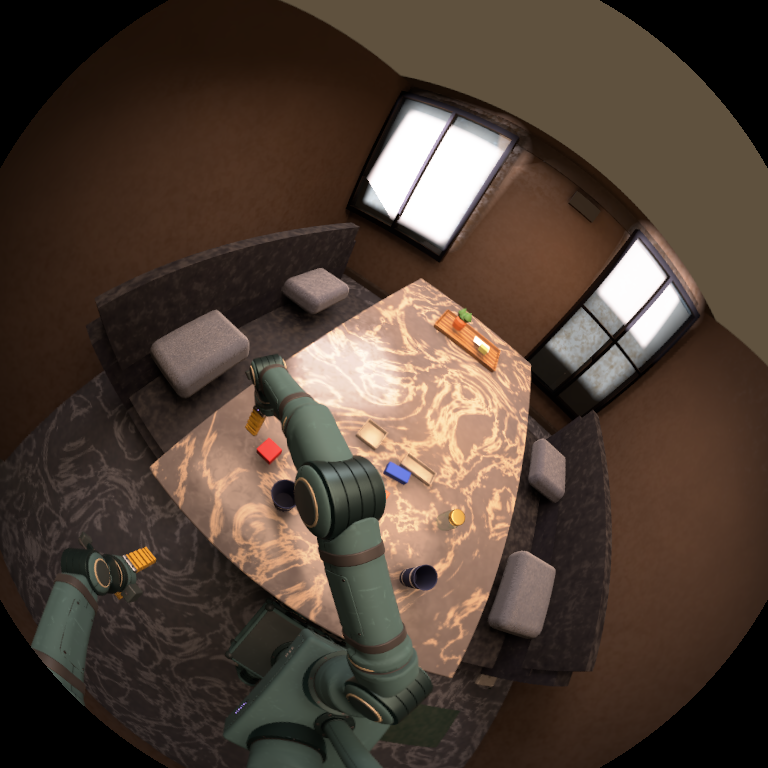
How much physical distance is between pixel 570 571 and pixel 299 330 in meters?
2.283

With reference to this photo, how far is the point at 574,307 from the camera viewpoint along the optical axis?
77.57 inches

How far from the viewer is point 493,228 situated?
207.9cm

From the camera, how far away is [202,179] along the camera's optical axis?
1.016 metres

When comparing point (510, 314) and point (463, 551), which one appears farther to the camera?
point (510, 314)

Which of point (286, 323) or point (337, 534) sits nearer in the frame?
point (337, 534)

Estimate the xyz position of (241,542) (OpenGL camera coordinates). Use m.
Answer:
(-0.397, -0.441, -0.573)

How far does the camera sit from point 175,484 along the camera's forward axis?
0.573 meters

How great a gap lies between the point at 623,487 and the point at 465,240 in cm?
272.3

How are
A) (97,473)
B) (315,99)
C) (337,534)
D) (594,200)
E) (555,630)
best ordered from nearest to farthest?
(337,534), (555,630), (97,473), (315,99), (594,200)

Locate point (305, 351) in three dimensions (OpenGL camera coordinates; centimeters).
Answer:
(-33.7, 14.0, -110.1)

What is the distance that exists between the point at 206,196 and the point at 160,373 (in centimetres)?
116.1

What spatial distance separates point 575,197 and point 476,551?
2678mm

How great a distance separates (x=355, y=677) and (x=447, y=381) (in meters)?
1.298

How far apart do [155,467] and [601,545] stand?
1962 mm

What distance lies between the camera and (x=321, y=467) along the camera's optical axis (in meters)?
0.278

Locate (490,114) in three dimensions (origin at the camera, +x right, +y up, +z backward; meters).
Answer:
(0.965, 2.443, -1.365)

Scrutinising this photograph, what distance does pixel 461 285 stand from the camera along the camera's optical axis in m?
2.565

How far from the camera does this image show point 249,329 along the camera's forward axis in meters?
1.577

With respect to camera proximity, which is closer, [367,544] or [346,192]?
[367,544]

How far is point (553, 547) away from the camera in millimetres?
1204

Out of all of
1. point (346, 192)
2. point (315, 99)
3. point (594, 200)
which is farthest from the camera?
point (346, 192)

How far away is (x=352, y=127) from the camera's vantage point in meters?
1.568
